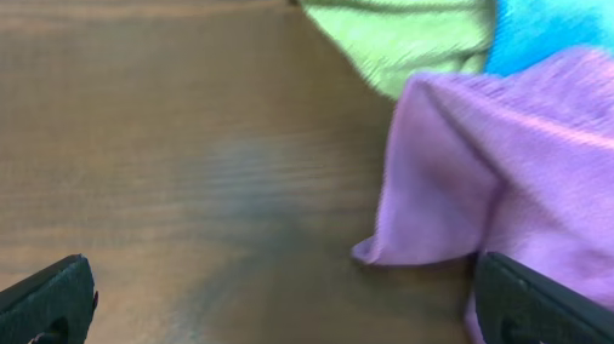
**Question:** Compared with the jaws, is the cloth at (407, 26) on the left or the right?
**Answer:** Right.

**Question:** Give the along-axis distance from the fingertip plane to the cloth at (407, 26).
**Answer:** 6.6 in.

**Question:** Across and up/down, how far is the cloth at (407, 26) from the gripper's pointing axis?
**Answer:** Right: 3.0 in / up: 1.4 in.

